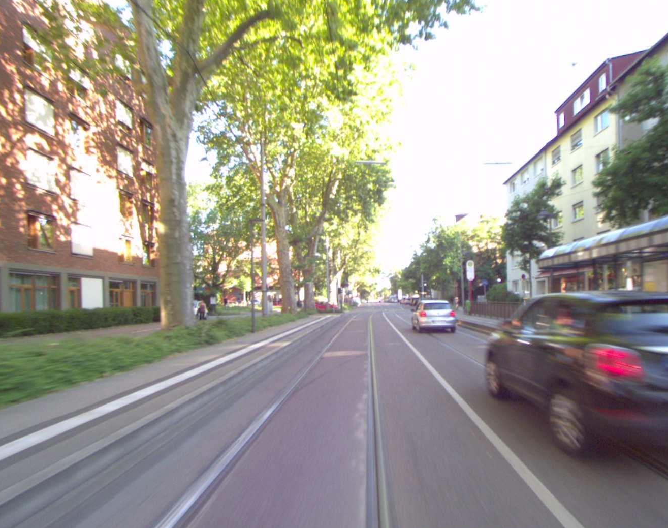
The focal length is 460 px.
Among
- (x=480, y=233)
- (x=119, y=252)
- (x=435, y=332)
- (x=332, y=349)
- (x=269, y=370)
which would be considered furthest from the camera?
(x=480, y=233)

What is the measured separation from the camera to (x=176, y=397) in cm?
666

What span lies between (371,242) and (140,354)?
6253cm

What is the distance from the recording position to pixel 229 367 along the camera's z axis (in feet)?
30.6

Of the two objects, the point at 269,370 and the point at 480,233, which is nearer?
the point at 269,370

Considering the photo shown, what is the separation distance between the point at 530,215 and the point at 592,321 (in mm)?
32182

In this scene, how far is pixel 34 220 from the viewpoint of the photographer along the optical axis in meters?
24.3

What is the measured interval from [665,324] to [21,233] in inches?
1039

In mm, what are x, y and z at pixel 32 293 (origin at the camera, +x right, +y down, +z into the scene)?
(-14684, 1612, 23888)

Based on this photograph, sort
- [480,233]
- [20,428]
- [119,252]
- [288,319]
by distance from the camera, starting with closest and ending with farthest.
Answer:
[20,428] < [288,319] < [119,252] < [480,233]

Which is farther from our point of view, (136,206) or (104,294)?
(136,206)

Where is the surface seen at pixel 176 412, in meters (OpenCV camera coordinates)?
(-1.93, 1.86, 5.76)

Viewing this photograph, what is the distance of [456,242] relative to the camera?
2595 inches

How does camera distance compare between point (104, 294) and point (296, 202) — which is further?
point (296, 202)

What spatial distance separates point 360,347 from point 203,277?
68302 millimetres

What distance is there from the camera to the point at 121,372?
8707mm

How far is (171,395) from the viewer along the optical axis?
6.85m

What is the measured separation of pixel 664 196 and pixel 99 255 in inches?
1179

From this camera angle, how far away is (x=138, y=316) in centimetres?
3022

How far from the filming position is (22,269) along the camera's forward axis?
910 inches

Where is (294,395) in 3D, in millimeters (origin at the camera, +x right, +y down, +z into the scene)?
(-694, 2420, 8339)

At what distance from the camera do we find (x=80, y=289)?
27.6m

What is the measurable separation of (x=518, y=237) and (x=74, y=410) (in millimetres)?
32648
